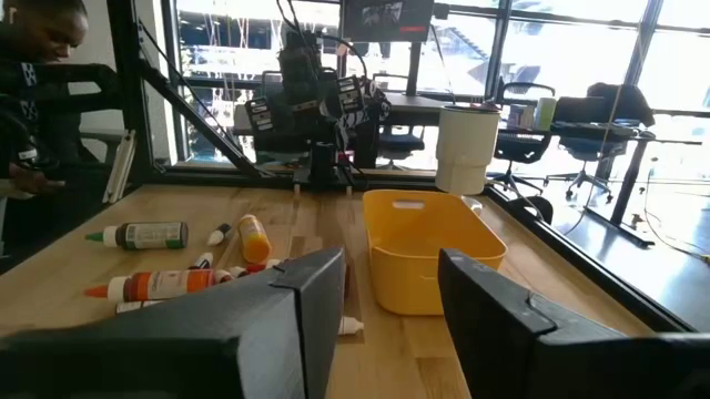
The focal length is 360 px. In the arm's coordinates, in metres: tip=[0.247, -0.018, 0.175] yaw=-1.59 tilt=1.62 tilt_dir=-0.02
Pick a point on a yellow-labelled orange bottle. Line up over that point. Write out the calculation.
Yellow-labelled orange bottle: at (252, 233)
Going straight down, the gripper lands: below the picture
Gap right in the picture ≈ -0.145 m
Gap up in the picture ≈ 0.333 m
Picture right, in the arm's axes = (cos(yaw), sin(yaw)) = (cos(-1.59), sin(-1.59)) = (-0.019, -1.000)
Picture up, in the arm's axes = (-sin(yaw), cos(yaw)) = (1.000, -0.019)
Move = gap right × picture right + gap up × picture up = -0.145 × (-0.019, -1.000) + 0.333 × (1.000, -0.019) = (0.336, 0.139) m
New position = tip + move = (0.247, -0.018) + (0.336, 0.139) = (0.583, 0.121) m
Distance to move = √(0.336² + 0.139²) = 0.364 m
Lined up already (within 0.02 m)? 0.364 ≥ 0.02, so no
